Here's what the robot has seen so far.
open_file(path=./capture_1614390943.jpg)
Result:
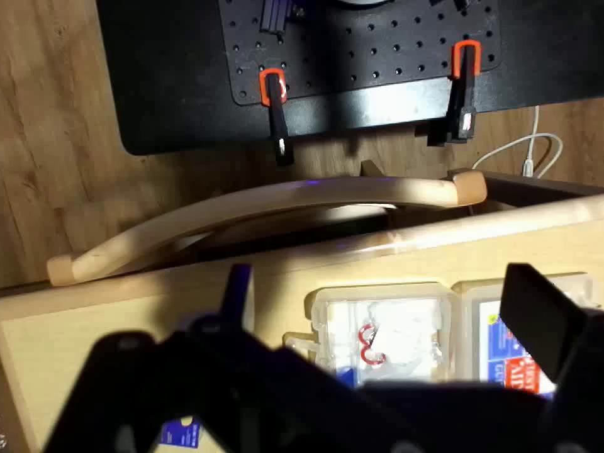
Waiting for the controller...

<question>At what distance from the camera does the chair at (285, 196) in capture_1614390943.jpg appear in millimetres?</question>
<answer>453</answer>
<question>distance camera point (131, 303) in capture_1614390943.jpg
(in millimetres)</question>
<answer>589</answer>
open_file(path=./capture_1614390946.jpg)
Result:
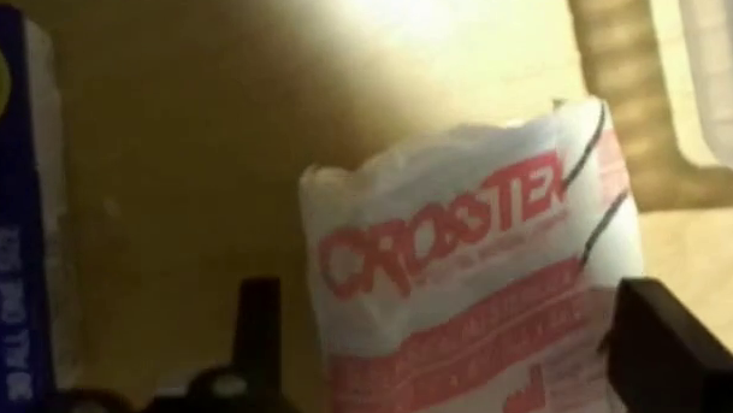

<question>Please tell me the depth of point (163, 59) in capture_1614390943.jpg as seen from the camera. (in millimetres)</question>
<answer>522</answer>
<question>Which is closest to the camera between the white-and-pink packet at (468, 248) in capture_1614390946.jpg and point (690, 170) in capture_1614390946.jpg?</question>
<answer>white-and-pink packet at (468, 248) in capture_1614390946.jpg</answer>
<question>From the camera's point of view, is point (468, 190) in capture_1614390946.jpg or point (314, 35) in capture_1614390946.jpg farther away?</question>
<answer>point (314, 35) in capture_1614390946.jpg</answer>
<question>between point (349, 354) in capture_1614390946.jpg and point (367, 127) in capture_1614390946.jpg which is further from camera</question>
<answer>point (367, 127) in capture_1614390946.jpg</answer>
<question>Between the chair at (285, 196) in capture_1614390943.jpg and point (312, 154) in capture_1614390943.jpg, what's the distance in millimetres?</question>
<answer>889</answer>
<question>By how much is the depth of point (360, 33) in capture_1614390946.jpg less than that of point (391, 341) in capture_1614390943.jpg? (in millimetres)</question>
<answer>394</answer>
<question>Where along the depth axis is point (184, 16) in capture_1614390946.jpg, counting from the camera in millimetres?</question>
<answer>178</answer>
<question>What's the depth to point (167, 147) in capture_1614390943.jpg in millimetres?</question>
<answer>543</answer>
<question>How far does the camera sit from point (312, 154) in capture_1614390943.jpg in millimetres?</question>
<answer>1323</answer>
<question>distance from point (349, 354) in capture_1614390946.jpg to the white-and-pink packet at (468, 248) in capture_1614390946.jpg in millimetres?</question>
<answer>28</answer>
